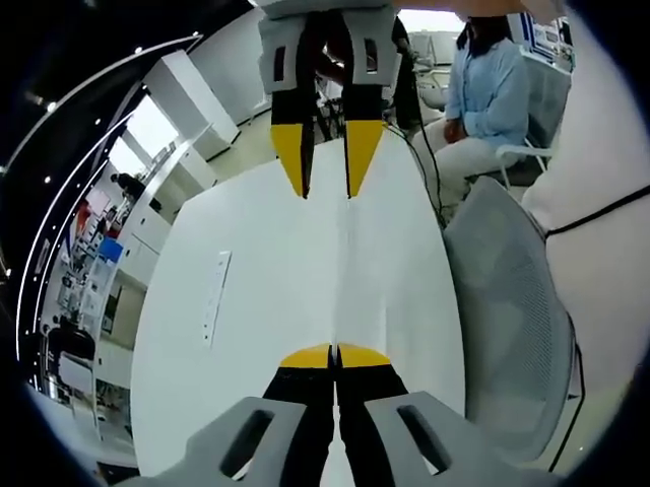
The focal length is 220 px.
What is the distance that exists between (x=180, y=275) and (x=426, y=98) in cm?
208.4

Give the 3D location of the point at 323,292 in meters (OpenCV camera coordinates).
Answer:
(-0.016, 0.101, 0.436)

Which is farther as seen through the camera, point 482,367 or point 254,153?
point 254,153

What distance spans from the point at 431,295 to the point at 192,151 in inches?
131.83

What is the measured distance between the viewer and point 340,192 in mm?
580

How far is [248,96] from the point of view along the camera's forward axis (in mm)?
3582

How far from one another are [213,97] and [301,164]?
4670 mm

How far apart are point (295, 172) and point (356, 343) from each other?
328 millimetres

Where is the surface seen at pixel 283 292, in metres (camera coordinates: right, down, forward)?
(-0.107, 0.111, 0.470)

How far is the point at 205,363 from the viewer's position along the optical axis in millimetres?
432

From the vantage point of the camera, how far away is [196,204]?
94.6cm

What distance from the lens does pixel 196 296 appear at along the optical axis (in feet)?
1.886

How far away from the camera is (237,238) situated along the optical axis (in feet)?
2.102

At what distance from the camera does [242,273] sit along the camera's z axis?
551mm

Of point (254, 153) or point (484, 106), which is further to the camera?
point (254, 153)

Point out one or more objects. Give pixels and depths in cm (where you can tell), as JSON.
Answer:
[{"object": "light blue shirt", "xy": [490, 91]}, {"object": "clear plastic zip bag", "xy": [350, 274]}, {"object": "white table", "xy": [254, 304], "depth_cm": 48.0}]

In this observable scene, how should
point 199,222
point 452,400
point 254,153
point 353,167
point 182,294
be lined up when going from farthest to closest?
point 254,153
point 199,222
point 182,294
point 452,400
point 353,167

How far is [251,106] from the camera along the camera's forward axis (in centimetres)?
379.9
